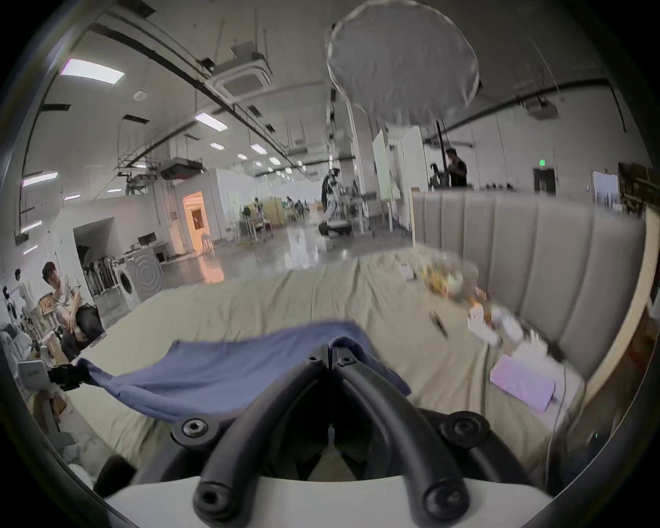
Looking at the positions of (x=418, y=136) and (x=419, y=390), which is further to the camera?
(x=418, y=136)

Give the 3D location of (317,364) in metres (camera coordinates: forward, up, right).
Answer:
(0.087, -0.049, -0.006)

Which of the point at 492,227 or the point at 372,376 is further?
the point at 492,227

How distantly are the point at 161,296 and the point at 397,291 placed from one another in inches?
55.73

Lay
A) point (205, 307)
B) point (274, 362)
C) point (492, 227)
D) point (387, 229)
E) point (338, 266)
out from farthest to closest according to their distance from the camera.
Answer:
1. point (387, 229)
2. point (338, 266)
3. point (205, 307)
4. point (492, 227)
5. point (274, 362)

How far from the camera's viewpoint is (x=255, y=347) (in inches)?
18.67

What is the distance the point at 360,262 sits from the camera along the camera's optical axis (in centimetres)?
93.5

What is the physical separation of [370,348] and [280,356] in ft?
0.72

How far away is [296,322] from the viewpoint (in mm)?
560

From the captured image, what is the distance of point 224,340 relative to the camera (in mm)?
508

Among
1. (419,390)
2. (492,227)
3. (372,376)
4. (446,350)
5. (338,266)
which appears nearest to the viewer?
(372,376)

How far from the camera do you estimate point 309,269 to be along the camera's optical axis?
96.0cm

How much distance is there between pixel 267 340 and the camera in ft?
1.62

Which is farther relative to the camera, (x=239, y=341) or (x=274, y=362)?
(x=239, y=341)

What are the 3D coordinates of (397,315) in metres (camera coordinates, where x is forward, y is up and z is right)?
(0.510, -0.143, 0.186)

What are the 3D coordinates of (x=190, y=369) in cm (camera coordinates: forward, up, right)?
(39.3, -28.7, -38.0)

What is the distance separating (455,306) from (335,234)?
3.15 metres

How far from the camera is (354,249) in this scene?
107.80 inches

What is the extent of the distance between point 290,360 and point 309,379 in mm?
392

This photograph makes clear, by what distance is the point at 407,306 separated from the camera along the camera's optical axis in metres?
0.54

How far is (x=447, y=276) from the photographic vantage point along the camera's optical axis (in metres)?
0.54

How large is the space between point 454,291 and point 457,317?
0.10 meters

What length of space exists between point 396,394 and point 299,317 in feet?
1.79
